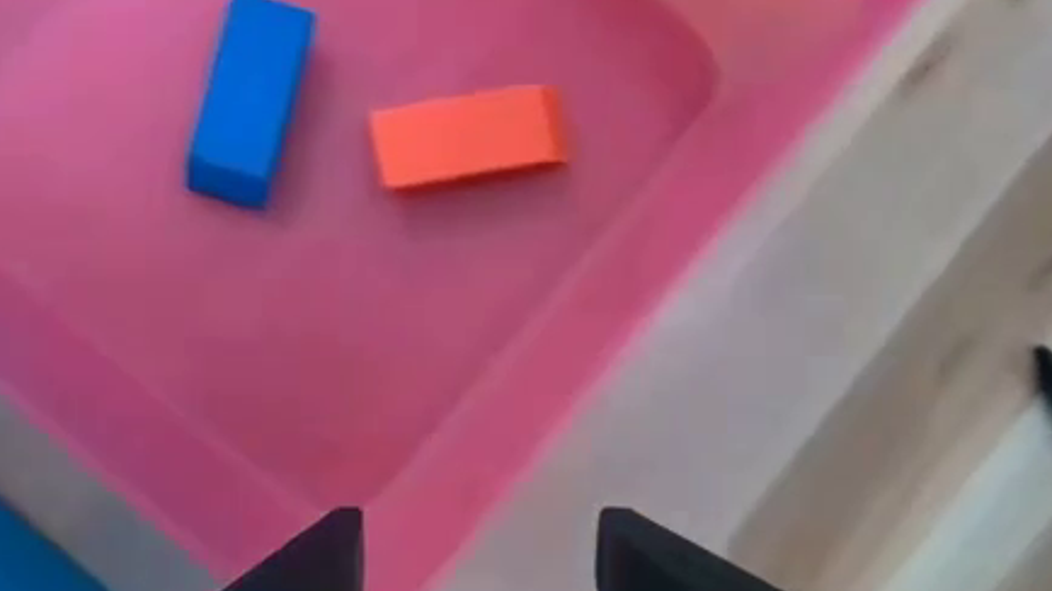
Across the image, toward the blue eraser seen at x=248, y=95, which way does the red-orange eraser seen at x=469, y=136 need to go? Left or right?
left

The gripper's maximum opening is 5.1 cm. Is the red-orange eraser seen at x=469, y=136 too wide to go between the fingers? True or false?
false

